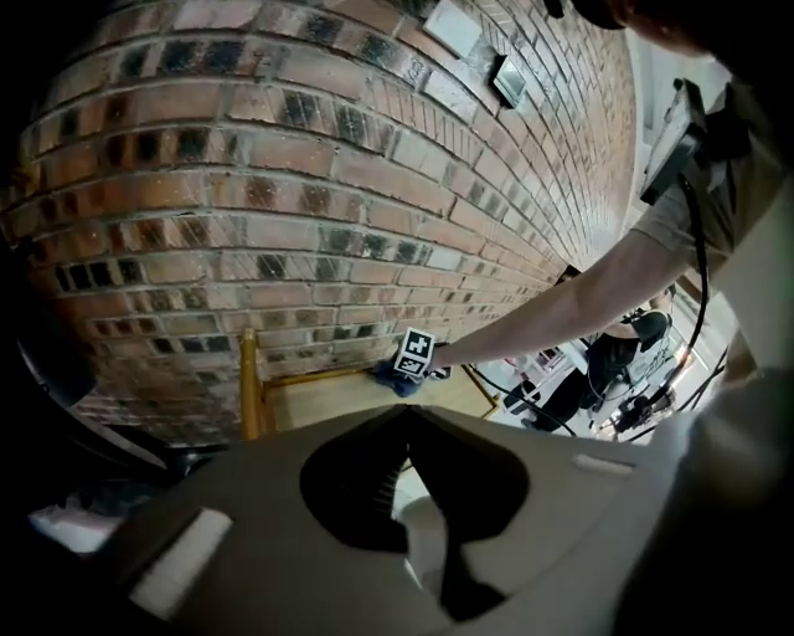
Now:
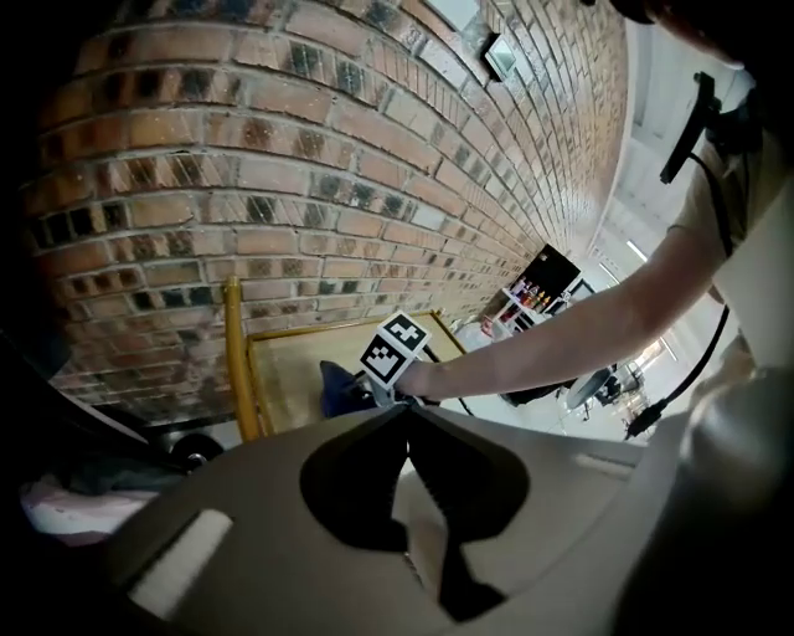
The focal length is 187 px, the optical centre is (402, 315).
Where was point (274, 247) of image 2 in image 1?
[288, 300]
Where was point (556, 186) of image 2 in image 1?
[575, 207]
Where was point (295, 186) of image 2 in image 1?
[305, 243]
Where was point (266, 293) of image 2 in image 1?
[281, 341]
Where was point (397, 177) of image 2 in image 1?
[409, 223]
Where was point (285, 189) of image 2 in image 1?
[295, 246]
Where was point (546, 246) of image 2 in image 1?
[568, 267]
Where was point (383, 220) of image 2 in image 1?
[398, 266]
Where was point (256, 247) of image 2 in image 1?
[269, 301]
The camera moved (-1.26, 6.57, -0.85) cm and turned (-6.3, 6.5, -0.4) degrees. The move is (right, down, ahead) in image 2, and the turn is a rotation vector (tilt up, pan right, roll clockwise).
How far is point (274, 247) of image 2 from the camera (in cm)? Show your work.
Match in image 1: (288, 300)
Lens distortion: too large to triangulate
Depth ≈ 31.2 cm
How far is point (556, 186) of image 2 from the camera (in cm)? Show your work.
Match in image 1: (575, 207)
Lens distortion: too large to triangulate
Depth ≈ 67.0 cm
